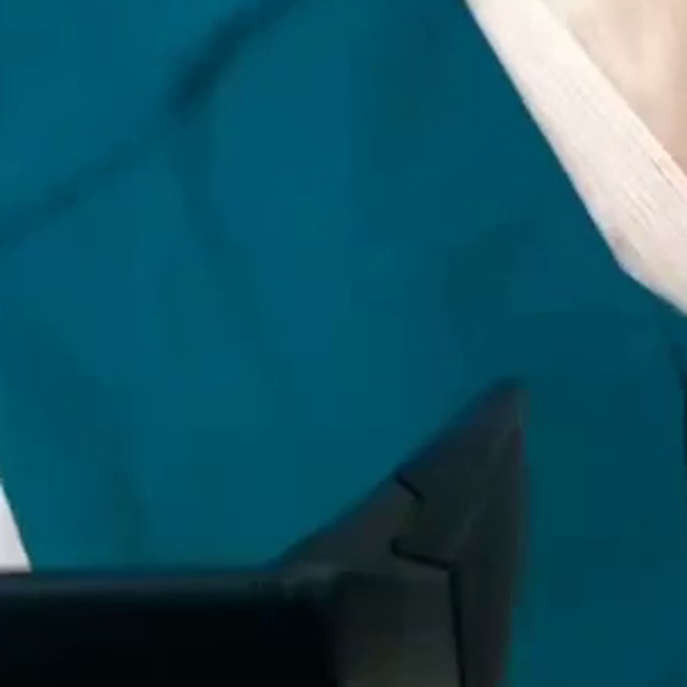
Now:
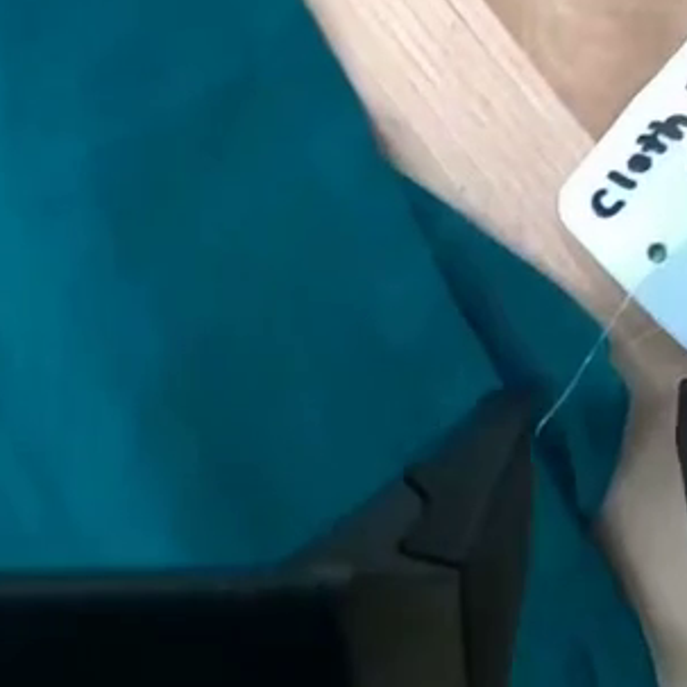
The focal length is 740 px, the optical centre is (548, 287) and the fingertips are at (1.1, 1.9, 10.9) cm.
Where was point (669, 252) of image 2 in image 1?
out of view
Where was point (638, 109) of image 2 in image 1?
out of view
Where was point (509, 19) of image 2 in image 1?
out of view
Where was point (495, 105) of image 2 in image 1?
out of view
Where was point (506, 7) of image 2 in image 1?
out of view
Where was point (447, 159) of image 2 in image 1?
[654, 264]
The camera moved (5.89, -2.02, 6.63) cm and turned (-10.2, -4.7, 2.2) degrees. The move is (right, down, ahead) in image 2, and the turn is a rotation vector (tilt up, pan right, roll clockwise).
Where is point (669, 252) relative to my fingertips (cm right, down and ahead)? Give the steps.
Same point in image 1: out of view, so can't triangulate
Estimated depth: about 10.8 cm
Right of the camera = (x - centre x) * depth / focal length = (669 - 548) * 10.8 / 740 = 1.8 cm
Down from the camera = (y - centre y) * depth / focal length = (252 - 287) * 10.8 / 740 = -0.5 cm
Offset = (right, down, depth) - fingertips = (1.8, -0.5, 10.8) - (1.1, 1.9, 10.9) = (0.7, -2.4, -0.1) cm
Between the fingers? no
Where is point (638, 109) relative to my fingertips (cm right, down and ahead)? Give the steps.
Same point in image 1: out of view, so can't triangulate
Estimated depth: about 10.7 cm
Right of the camera = (x - centre x) * depth / focal length = (638 - 548) * 10.7 / 740 = 1.3 cm
Down from the camera = (y - centre y) * depth / focal length = (109 - 287) * 10.7 / 740 = -2.6 cm
Offset = (right, down, depth) - fingertips = (1.3, -2.6, 10.7) - (1.1, 1.9, 10.9) = (0.2, -4.5, -0.2) cm
Between the fingers? no
